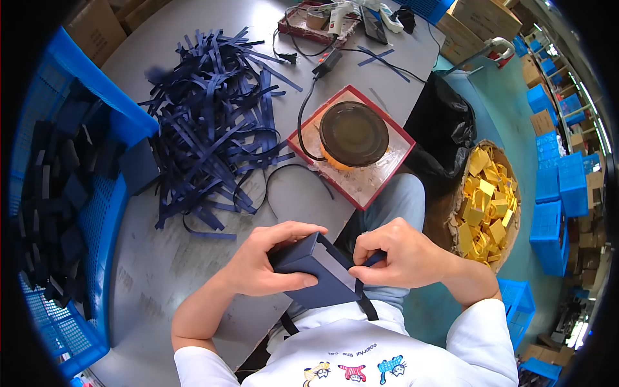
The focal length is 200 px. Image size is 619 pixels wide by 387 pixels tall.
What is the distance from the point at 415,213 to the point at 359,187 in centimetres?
18.8

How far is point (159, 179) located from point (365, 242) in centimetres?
39.5

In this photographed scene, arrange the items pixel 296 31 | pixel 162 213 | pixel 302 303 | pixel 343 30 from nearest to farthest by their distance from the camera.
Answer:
pixel 302 303 → pixel 162 213 → pixel 296 31 → pixel 343 30

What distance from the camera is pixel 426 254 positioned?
0.581 ft

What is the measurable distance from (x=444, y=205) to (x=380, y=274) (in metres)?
0.717

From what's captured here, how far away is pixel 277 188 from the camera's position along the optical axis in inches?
13.90

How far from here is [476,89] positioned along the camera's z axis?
47.80 inches

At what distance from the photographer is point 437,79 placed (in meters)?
0.709

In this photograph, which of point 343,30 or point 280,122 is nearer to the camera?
point 280,122

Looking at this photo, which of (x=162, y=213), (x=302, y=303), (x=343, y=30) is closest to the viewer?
(x=302, y=303)

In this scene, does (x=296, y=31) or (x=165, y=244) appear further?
(x=296, y=31)

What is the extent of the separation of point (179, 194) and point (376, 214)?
0.468 metres

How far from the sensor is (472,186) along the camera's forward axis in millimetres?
699

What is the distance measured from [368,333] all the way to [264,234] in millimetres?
225

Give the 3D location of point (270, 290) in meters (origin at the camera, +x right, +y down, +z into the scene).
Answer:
(-0.049, 0.098, 0.191)

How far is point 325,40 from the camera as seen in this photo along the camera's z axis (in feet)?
1.290

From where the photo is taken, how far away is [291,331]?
342 mm

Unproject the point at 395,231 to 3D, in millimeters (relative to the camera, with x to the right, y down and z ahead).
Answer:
(78, 34, 190)

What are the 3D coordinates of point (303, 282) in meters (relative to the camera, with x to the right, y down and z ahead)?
(-0.015, 0.087, 0.191)

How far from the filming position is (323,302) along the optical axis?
8.87 inches

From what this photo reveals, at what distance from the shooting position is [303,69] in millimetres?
397

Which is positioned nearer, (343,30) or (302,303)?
(302,303)

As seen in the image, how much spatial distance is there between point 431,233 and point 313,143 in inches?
28.71
